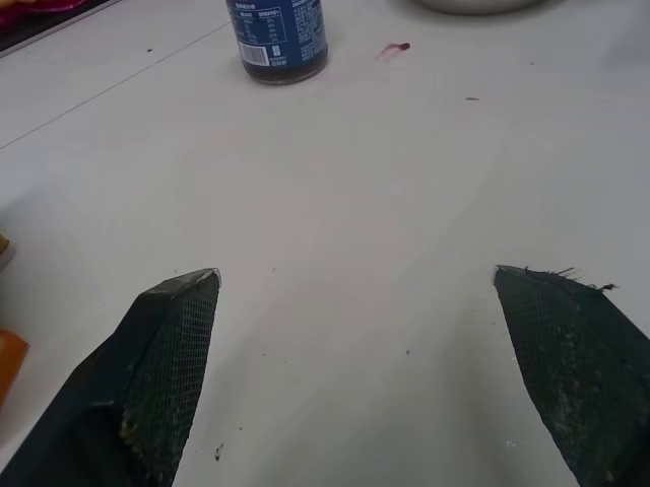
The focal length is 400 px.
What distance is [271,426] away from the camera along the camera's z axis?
0.13m

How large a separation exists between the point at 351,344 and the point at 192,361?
0.07 meters

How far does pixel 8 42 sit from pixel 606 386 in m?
0.50

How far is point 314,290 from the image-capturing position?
159 mm

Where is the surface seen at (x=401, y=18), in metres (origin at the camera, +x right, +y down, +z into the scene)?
(0.058, -0.173, 0.293)

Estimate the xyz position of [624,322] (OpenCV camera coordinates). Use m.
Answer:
(0.049, 0.012, 0.065)

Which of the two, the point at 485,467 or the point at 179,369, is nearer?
the point at 179,369

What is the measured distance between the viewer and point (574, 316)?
0.227 ft

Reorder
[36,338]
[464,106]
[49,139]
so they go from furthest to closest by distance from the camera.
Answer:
[49,139] → [464,106] → [36,338]

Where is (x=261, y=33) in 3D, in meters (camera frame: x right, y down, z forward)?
(-0.037, -0.128, 0.233)

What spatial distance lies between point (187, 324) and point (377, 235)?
105 millimetres

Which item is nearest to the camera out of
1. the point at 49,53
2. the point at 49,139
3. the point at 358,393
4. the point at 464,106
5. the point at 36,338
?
the point at 358,393

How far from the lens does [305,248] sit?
0.17 metres

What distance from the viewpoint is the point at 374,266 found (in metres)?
0.16

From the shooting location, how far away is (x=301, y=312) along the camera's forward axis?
153mm

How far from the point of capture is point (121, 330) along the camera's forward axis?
0.07 metres

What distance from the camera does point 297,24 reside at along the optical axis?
230mm

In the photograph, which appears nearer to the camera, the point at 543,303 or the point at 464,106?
the point at 543,303

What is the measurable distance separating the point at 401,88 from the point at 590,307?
199mm

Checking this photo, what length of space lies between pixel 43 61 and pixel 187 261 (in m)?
0.30

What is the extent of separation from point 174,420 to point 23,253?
6.99 inches

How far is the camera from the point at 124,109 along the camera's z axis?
270 millimetres

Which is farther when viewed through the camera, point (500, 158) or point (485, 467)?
point (500, 158)
